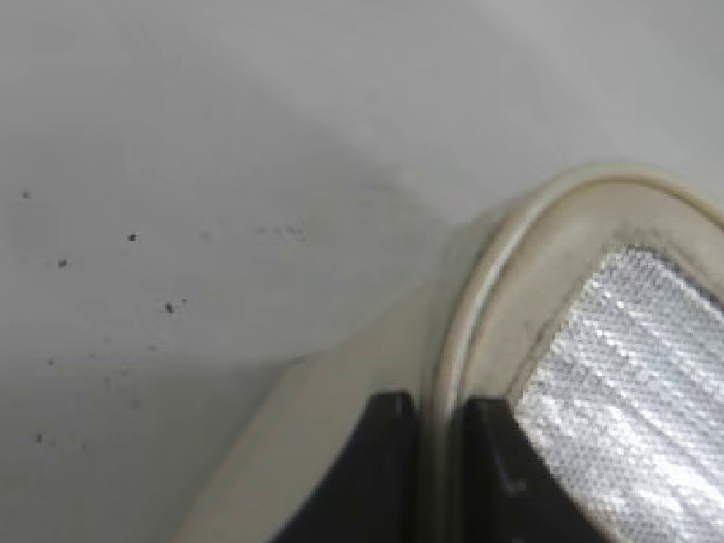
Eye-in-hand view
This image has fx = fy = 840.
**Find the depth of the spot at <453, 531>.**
About 106 mm from the camera.

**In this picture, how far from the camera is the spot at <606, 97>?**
Somewhere near 234 mm.

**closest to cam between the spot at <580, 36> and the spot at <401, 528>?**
The spot at <401, 528>, by the look of it.

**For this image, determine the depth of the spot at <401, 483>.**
The spot at <401, 483> sits about 92 mm away.

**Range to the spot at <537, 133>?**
About 228 mm.

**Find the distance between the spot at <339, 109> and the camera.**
Its depth is about 215 mm.

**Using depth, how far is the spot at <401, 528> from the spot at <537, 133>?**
Looks like 163 mm.

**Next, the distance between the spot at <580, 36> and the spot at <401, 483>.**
Approximately 178 mm.

